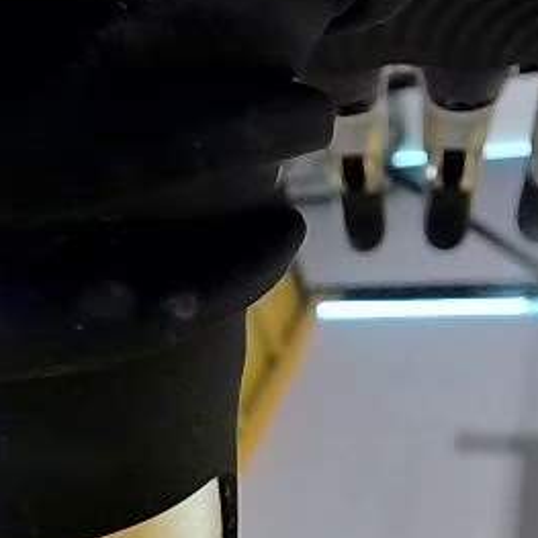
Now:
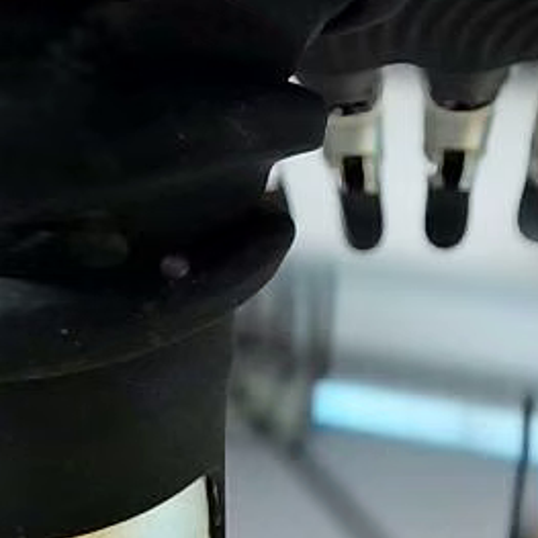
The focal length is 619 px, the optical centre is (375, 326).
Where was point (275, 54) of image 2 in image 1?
on the gripper
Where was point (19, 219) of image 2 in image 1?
on the gripper
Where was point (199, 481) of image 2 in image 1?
on the gripper
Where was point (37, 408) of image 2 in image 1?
on the gripper
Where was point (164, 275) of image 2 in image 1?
on the gripper
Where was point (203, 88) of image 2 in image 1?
on the gripper
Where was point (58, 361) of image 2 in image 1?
on the gripper
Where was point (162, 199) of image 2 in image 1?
on the gripper
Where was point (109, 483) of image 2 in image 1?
on the gripper
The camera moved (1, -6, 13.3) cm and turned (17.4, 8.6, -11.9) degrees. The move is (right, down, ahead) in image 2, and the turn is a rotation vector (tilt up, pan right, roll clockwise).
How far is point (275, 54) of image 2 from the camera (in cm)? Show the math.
Same point in image 1: it moves with the camera, so can't triangulate
Depth ≈ 6.6 cm
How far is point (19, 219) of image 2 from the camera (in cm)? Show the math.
Same point in image 1: it moves with the camera, so can't triangulate
Depth ≈ 5.7 cm
